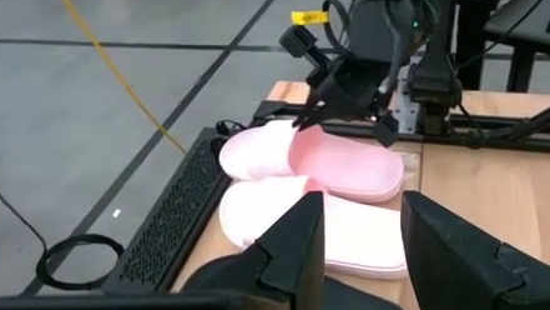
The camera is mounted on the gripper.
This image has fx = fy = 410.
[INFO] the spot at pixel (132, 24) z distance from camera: 340.5 cm
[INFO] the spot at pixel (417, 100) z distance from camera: 71.1 cm
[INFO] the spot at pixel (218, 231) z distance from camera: 71.4 cm
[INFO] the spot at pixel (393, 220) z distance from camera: 45.2 cm
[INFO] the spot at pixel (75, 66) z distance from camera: 306.0 cm
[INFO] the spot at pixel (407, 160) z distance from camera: 54.2 cm
